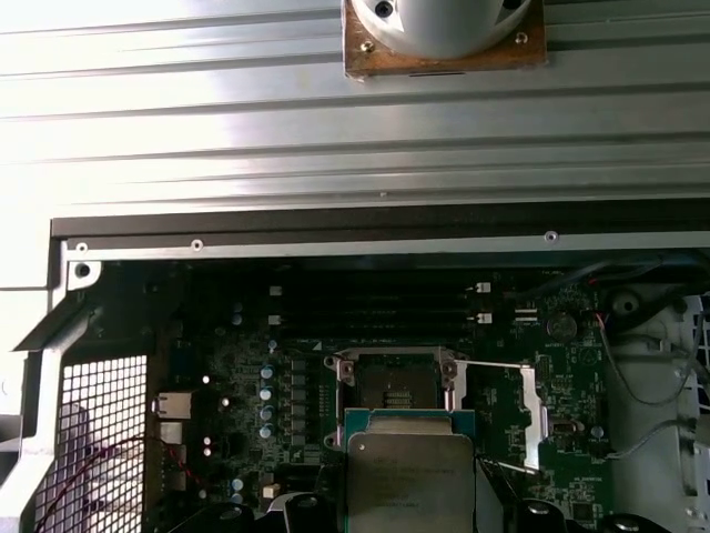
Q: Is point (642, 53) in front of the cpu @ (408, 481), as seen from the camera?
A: nope
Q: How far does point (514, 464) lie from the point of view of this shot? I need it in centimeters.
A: 30cm
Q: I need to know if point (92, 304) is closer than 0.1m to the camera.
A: nope
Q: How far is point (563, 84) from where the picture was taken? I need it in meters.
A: 0.34m
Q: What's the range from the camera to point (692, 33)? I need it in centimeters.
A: 34cm
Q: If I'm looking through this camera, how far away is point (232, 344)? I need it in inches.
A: 13in
